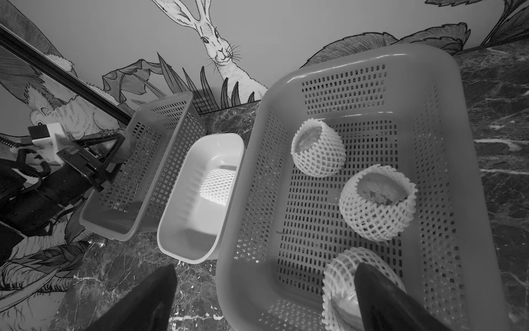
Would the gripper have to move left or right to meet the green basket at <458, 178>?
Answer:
From what I can see, right.
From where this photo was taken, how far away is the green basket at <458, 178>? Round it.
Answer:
I'd say 0.18 m.
